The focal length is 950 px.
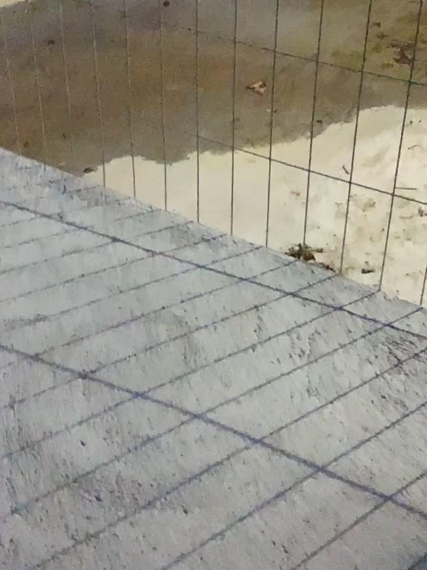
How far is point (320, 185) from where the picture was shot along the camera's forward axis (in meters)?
3.04

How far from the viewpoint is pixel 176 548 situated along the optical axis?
167 centimetres

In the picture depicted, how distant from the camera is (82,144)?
3317 millimetres

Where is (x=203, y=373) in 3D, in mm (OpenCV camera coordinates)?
(-22, 186, 2015)

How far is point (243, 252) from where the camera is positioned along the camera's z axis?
2.35m

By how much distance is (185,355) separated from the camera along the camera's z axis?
81.2 inches

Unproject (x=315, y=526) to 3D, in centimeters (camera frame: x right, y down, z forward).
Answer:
(18, 42, 170)

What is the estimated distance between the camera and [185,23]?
4.14 m

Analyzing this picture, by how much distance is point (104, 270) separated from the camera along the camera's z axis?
2.32 meters

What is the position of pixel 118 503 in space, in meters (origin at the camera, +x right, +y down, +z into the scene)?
(-0.17, 0.40, 1.75)

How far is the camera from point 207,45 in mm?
3966

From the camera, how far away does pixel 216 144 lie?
330 cm
